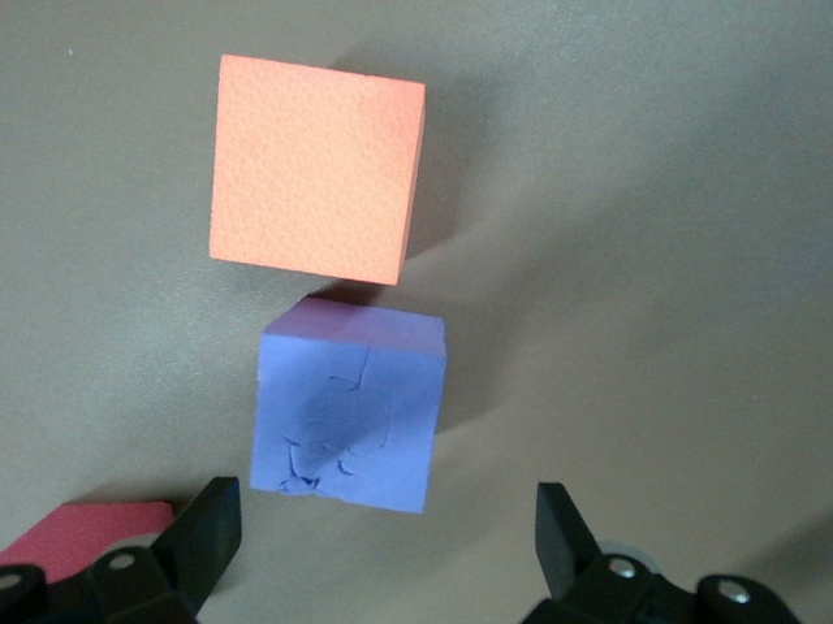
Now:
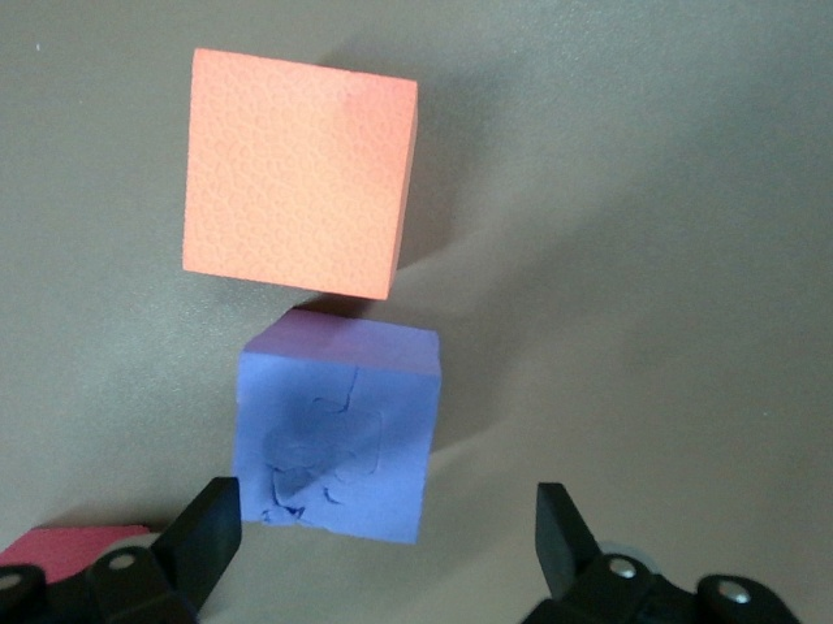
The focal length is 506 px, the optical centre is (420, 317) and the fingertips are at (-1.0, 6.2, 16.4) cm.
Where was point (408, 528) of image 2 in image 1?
[415, 498]
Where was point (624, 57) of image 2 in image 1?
[619, 59]
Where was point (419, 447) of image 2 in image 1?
[426, 423]
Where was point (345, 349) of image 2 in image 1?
[357, 332]
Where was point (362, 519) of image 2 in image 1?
[373, 489]
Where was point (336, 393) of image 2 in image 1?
[349, 372]
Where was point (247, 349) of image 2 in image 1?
[267, 331]
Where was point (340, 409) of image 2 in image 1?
[352, 387]
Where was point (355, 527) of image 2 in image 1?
[367, 496]
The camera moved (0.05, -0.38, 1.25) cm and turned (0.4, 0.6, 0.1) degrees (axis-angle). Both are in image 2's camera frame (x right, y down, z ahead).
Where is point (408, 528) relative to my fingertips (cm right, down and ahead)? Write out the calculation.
Match in image 1: (415, 498)
Lens distortion: small
Corrected for the turn = (415, 498) rotated by (-0.4, -0.6, -0.1) degrees = (410, 502)
Disparity in y = 502 - 528 = -26 px
Pixels from centre = 502 - 317 = 185 px
Depth = (focal length * move down - pixels from centre * move ahead) / disparity = (506 * (-0.38) - 185 * 1.25) / (-26) = (-192.28 - 231.25) / (-26) = -423.53 / (-26) = 16.3 cm
Right of the camera = (x - centre x) * depth / focal length = (408 - 420) * 16.3 / 506 = -0.4 cm
Down from the camera = (y - centre y) * depth / focal length = (528 - 317) * 16.3 / 506 = 6.8 cm
Offset = (right, down, depth) - fingertips = (-0.4, 6.8, 16.3) - (-1.0, 6.2, 16.4) = (0.6, 0.6, -0.1) cm
Would closing now pinch that exact spot? yes
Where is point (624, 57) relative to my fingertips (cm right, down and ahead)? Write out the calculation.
Match in image 1: (619, 59)
Lens distortion: small
Corrected for the turn = (619, 59) rotated by (-0.4, -0.6, -0.1) degrees = (612, 64)
Disparity in x = 612 - 624 = -12 px
Pixels from centre = 612 - 420 = 192 px
Depth = (focal length * move right - pixels from centre * move ahead) / disparity = (506 * 0.05 - 192 * 1.25) / (-12) = (25.3 - 240) / (-12) = -214.7 / (-12) = 17.9 cm
Right of the camera = (x - centre x) * depth / focal length = (624 - 420) * 17.9 / 506 = 7.2 cm
Down from the camera = (y - centre y) * depth / focal length = (57 - 317) * 17.9 / 506 = -9.2 cm
Offset = (right, down, depth) - fingertips = (7.2, -9.2, 17.9) - (-1.0, 6.2, 16.4) = (8.2, -15.4, 1.5) cm
Would closing now pinch that exact spot? no
